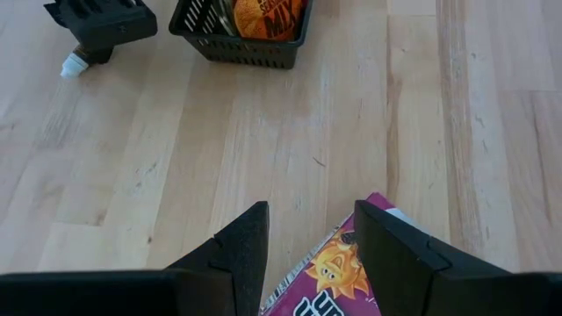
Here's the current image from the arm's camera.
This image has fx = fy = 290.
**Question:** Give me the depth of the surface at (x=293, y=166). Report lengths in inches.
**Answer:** 9

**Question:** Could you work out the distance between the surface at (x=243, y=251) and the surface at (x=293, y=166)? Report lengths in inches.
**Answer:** 7

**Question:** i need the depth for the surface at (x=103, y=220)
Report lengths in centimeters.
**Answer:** 24

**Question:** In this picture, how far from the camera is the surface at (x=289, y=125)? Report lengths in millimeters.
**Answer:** 251

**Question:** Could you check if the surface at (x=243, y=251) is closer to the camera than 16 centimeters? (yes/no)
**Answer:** yes

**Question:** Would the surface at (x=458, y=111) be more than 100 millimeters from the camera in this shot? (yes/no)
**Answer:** yes

